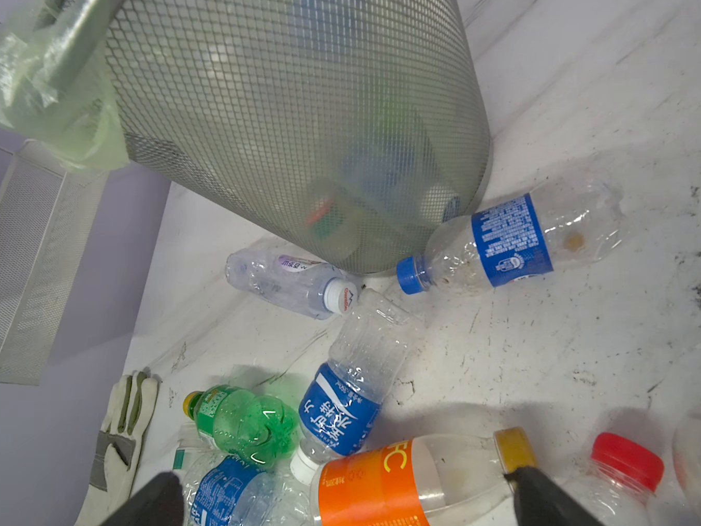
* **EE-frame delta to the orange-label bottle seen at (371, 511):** 2.1cm right / 14.7cm down / 8.6cm forward
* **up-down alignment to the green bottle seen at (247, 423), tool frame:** 17.4cm down
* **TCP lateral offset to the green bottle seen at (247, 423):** 8.9cm left
